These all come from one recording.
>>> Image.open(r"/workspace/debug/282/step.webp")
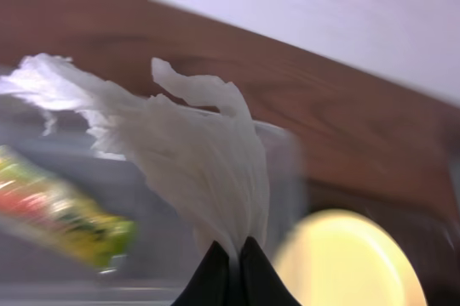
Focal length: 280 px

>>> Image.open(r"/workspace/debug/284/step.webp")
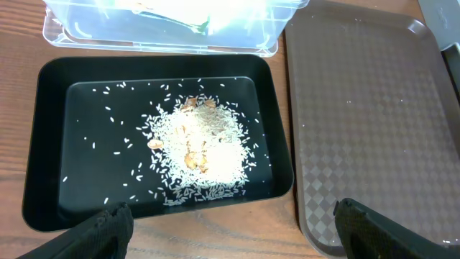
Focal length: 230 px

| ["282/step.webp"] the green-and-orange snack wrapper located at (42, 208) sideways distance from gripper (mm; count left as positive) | +147 |
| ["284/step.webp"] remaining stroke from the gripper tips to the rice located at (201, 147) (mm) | 185 |
